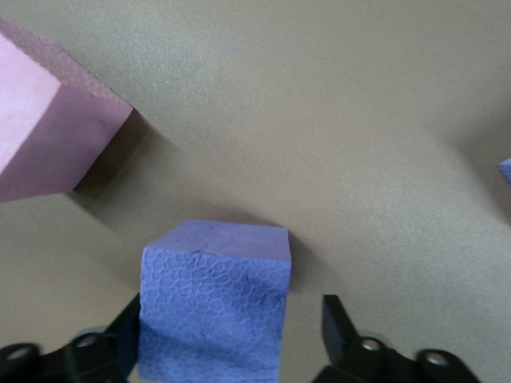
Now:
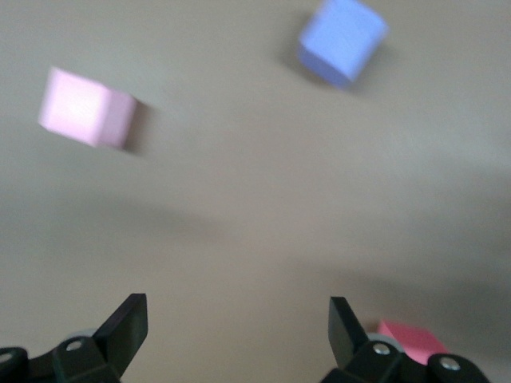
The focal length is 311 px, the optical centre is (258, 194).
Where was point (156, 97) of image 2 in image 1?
[181, 131]
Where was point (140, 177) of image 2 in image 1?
[94, 270]
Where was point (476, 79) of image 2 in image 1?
out of view
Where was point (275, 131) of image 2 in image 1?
[394, 286]
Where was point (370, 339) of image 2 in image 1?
on the gripper
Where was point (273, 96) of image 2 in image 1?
[418, 218]
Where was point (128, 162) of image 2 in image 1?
[81, 234]
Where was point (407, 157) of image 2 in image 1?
out of view
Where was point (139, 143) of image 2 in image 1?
[114, 206]
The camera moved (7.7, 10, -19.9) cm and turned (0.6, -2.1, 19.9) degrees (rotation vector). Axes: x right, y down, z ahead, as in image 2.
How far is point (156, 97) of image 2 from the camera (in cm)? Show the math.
In image 1: (181, 131)
Lens distortion: small
Without the rotation = (181, 131) rotated by (-0.6, 2.1, -19.9) degrees = (177, 163)
Shift in y = 163 − 97 = 66 px
Pixels from centre = 163 − 194 = -31 px
Depth = (focal length × move down − pixels from centre × move ahead) / shift = (311 × 10 − (-31) × (-19.9)) / 66 = (3110 − 616.9) / 66 = 2493.1 / 66 = 37.8 cm
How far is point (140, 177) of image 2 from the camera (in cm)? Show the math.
In image 1: (94, 270)
Lens distortion: small
Without the rotation = (94, 270) rotated by (-0.6, 2.1, -19.9) degrees = (143, 321)
Shift in y = 321 − 177 = 144 px
Pixels from centre = 321 − 194 = 127 px
Depth = (focal length × move down − pixels from centre × move ahead) / shift = (311 × 10 − 127 × (-19.9)) / 144 = (3110 − (-2527.3)) / 144 = 5637.3 / 144 = 39.1 cm
